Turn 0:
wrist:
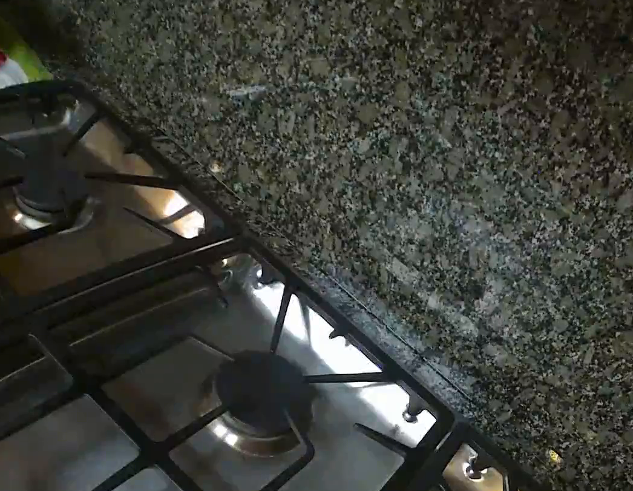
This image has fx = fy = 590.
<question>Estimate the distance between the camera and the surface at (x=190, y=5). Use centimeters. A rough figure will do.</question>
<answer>70 centimeters</answer>
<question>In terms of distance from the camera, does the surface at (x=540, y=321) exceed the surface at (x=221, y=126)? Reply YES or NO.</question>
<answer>NO</answer>
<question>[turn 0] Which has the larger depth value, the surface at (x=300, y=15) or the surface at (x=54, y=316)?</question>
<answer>the surface at (x=300, y=15)</answer>
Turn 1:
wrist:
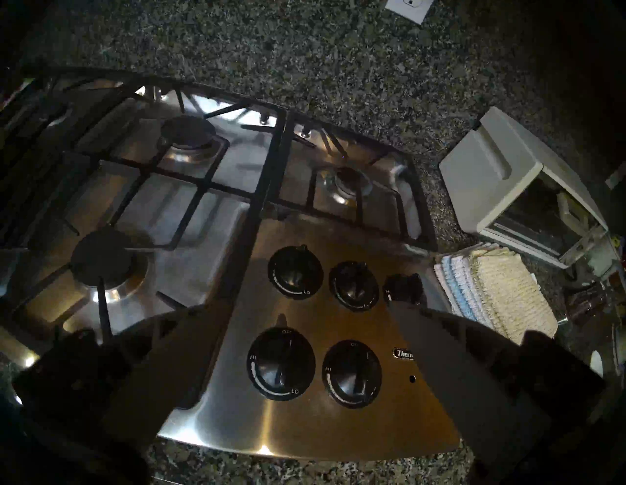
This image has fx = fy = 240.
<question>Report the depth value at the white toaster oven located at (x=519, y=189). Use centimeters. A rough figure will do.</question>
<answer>34 centimeters</answer>
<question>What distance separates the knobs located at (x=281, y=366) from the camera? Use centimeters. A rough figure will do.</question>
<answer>22 centimeters</answer>
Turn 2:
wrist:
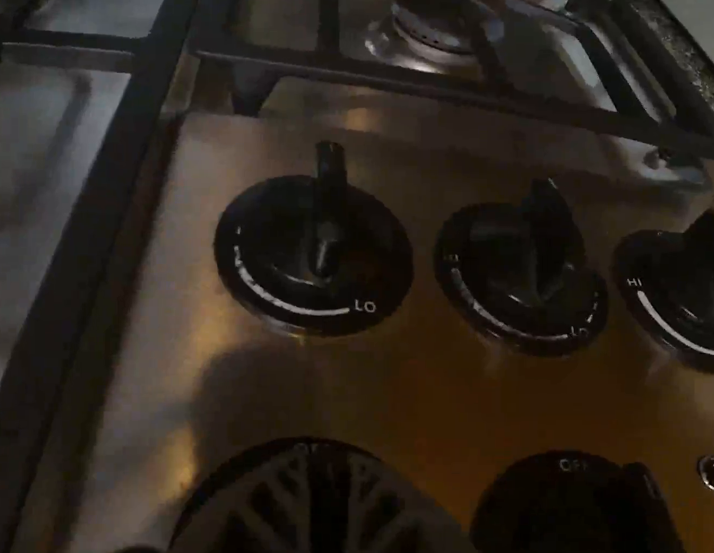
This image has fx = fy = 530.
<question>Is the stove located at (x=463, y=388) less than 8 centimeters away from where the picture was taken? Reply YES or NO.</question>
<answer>NO</answer>
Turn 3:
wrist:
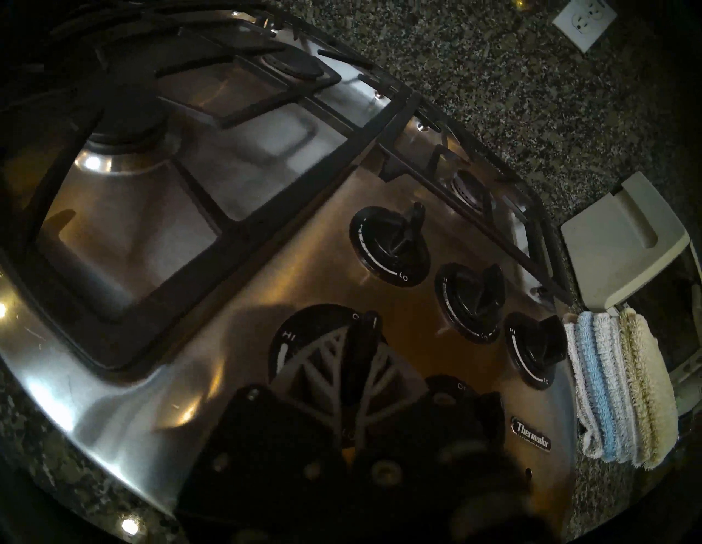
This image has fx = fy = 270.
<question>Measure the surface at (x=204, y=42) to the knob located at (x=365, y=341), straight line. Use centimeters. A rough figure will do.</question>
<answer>29 centimeters</answer>
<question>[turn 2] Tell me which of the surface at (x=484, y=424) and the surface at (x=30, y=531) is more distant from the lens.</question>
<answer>the surface at (x=484, y=424)</answer>
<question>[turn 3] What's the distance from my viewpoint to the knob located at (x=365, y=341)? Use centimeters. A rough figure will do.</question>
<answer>11 centimeters</answer>
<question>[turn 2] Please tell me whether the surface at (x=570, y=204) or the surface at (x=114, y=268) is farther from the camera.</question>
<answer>the surface at (x=570, y=204)</answer>
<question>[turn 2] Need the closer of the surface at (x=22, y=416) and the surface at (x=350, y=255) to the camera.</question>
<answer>the surface at (x=22, y=416)</answer>
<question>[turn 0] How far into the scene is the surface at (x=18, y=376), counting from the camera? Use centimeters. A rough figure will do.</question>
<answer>45 centimeters</answer>
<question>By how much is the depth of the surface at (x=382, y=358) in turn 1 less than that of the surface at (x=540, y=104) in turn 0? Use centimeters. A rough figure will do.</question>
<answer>22 centimeters</answer>
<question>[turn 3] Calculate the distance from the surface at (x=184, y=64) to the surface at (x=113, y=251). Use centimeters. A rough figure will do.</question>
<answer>16 centimeters</answer>
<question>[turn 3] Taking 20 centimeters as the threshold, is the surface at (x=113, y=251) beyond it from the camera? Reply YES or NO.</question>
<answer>NO</answer>
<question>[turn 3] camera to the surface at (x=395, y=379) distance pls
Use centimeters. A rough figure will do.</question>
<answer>9 centimeters</answer>
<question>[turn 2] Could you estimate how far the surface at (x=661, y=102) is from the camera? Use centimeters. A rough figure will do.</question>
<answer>30 centimeters</answer>
